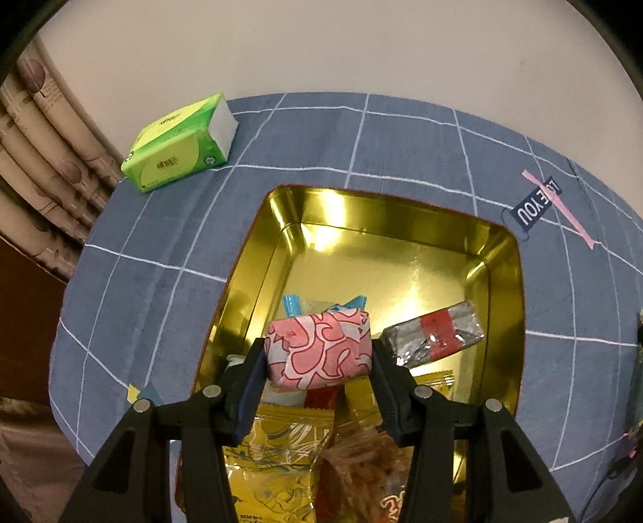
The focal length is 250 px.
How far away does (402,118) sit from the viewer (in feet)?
0.810

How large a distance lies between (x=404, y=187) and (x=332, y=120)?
13.4 cm

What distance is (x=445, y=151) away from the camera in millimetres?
219

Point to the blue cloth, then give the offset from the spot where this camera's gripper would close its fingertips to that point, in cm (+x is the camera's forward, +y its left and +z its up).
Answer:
(153, 258), offset (8.3, 16.8, 5.5)

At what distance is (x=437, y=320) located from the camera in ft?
0.411

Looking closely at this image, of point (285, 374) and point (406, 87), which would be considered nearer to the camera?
point (285, 374)

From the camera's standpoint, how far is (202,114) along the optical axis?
0.206m

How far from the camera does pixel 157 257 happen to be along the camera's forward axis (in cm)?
21.3

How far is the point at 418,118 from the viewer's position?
24.4 cm

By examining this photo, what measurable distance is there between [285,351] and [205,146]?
232 millimetres

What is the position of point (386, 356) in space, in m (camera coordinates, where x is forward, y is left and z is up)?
(0.097, -0.029, -0.033)

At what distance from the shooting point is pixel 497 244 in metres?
0.139

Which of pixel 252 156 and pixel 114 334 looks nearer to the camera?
pixel 114 334

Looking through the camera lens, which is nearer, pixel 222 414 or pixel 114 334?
pixel 222 414

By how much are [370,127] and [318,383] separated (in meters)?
0.270

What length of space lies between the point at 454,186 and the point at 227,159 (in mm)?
244

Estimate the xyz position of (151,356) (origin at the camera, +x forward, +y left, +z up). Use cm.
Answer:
(17.3, 14.6, -6.9)

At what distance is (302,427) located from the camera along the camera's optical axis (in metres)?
0.112
